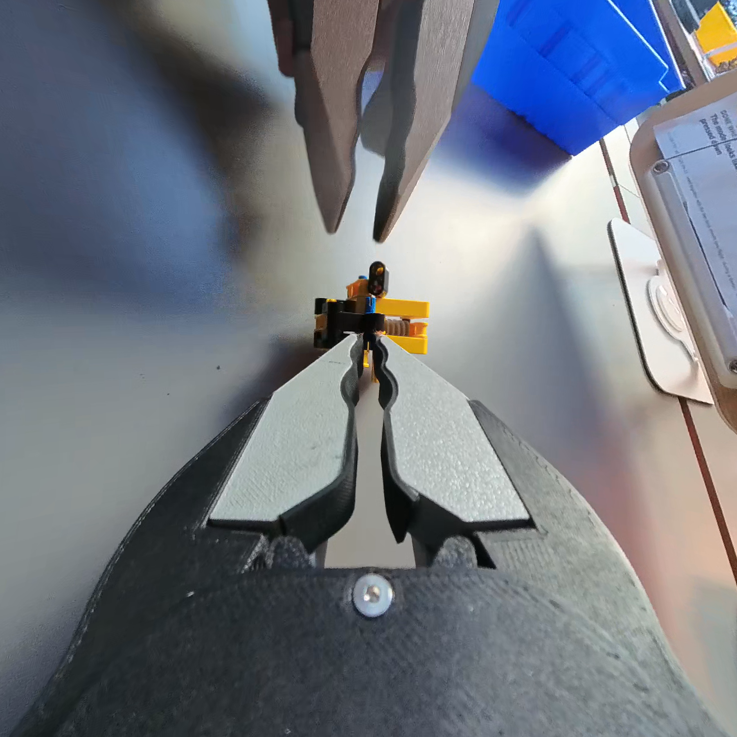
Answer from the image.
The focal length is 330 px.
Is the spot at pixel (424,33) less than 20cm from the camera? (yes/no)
Yes

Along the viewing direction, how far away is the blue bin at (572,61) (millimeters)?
Looks like 307mm.

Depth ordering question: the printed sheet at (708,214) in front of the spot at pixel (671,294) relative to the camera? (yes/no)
Yes

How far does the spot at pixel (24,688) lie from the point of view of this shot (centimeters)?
It's roughly 9.9cm from the lens.

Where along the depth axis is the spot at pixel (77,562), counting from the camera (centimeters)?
11.2cm from the camera.

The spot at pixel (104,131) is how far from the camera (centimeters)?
Looks like 15.5cm.

